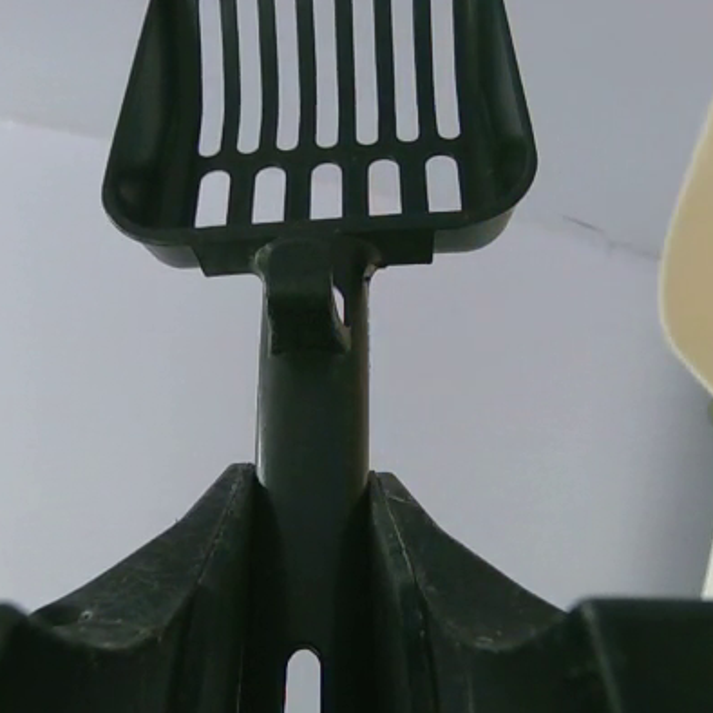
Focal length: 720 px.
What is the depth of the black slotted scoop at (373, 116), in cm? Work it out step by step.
True size ≈ 9.8 cm
Edge pixels: (122, 116), (527, 116)
Apparent size = 527 - 122 = 405 px
Distance = focal length × true size / apparent size = 720 × 9.8 / 405 = 17.4 cm
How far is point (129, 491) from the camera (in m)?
0.643
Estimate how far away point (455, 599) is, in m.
0.080
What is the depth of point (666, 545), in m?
0.687
